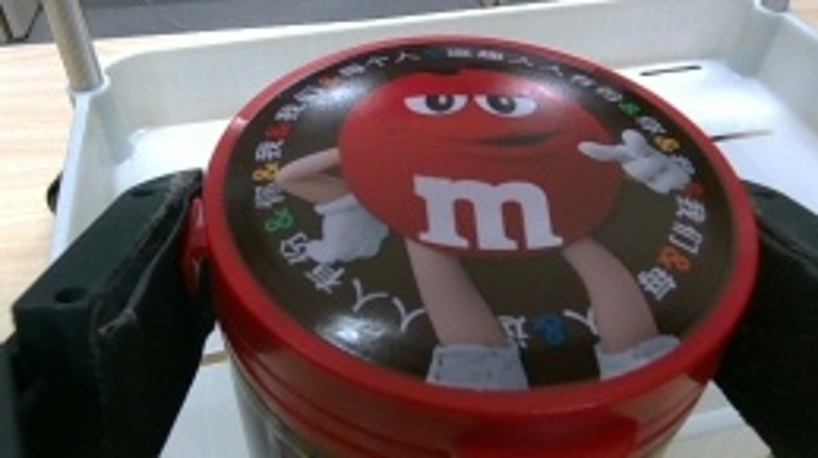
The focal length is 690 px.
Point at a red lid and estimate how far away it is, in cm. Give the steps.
Location: (484, 232)
Opposite edges: (207, 213), (741, 311)
Size in the image = √((741 - 207)² + (311 - 213)²) = 543 px
Real size ≈ 5.6 cm
Distance from the camera = focal length × real size / size in the image = 690 × 5.6 / 543 = 7.1 cm
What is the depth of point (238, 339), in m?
0.072
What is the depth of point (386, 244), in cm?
7.1
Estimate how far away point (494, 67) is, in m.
0.096
